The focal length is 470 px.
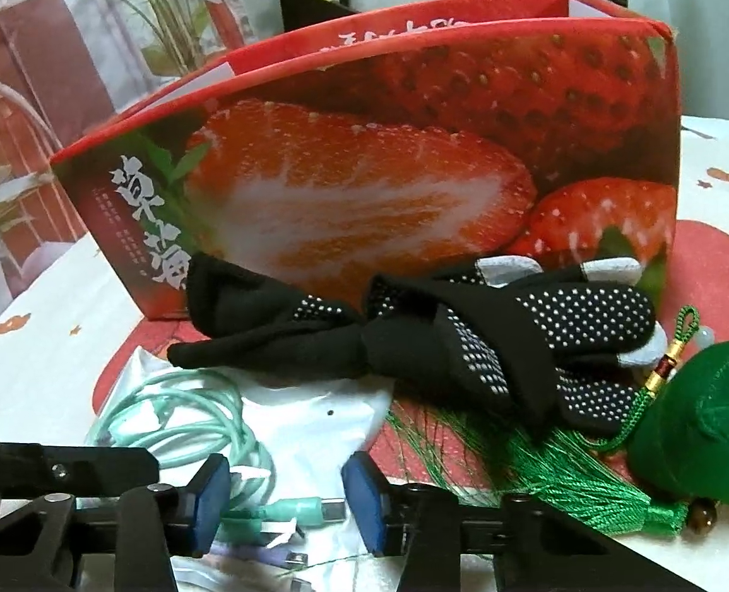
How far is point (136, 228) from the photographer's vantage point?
23.1 centimetres

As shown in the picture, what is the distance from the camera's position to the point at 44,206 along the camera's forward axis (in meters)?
0.44

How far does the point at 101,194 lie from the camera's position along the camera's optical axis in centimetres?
22.0

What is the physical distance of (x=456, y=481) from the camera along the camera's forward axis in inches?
5.92

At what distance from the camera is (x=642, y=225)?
0.15 meters

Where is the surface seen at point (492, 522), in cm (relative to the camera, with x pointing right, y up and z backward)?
(2.8, -4.6, -8.8)

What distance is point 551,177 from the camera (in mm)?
156

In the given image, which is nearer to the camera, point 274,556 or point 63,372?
point 274,556

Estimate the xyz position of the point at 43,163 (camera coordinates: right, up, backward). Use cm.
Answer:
(-35.4, 16.6, -43.2)

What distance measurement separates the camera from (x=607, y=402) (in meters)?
0.14

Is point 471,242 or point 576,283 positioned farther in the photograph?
point 471,242

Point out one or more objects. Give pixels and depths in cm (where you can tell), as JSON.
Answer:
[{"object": "strawberry box", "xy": [374, 169], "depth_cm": 17.5}, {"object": "green tasselled charm", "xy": [721, 428]}]

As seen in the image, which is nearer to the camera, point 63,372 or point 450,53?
point 450,53

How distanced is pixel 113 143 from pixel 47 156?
348mm

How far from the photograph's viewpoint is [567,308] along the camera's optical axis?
148 millimetres

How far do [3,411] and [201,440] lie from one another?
0.20 meters

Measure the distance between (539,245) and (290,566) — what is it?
0.481 feet

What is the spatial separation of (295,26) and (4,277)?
0.75 m
